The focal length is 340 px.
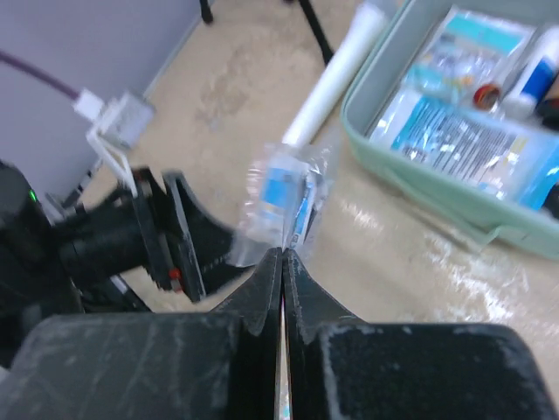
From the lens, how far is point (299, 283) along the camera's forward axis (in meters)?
0.101

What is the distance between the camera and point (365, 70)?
0.332 metres

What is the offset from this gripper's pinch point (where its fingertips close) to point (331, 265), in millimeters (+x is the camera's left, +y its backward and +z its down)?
(-51, -232, 38)

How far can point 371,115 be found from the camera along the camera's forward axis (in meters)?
0.376

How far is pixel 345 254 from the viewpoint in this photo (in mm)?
379

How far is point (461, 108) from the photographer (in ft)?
1.139

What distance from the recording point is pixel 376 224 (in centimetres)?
37.5

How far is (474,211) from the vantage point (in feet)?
0.946

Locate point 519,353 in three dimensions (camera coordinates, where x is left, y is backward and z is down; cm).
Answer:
(-2.2, -3.2, 1.3)

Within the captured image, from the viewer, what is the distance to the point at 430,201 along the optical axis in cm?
32.0

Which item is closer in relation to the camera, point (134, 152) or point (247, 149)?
point (247, 149)

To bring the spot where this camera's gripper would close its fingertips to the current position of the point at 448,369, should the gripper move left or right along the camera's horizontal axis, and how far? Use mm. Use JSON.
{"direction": "right", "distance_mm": 16}

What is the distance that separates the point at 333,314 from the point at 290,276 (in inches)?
2.89

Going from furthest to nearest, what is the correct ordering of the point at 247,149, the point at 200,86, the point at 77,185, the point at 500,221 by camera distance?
the point at 77,185 > the point at 200,86 > the point at 247,149 > the point at 500,221

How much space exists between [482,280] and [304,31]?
390mm

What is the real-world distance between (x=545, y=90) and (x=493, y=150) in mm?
72

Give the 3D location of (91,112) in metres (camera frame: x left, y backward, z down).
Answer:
(0.151, -0.263, -0.079)

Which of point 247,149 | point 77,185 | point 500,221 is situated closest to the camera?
point 500,221

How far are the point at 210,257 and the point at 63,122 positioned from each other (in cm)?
44.1

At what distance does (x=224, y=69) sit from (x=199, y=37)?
9.4 centimetres

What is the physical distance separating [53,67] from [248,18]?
29.6 centimetres

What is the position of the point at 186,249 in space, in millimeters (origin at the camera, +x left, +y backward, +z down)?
(72, -247, 25)

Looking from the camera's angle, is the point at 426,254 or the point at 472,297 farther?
the point at 426,254

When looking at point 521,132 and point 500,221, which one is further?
point 521,132

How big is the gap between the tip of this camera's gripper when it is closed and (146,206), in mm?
142

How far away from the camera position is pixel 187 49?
22.06 inches

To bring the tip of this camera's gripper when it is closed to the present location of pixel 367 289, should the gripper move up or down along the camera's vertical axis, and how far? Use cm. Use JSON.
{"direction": "down", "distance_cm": 5.9}
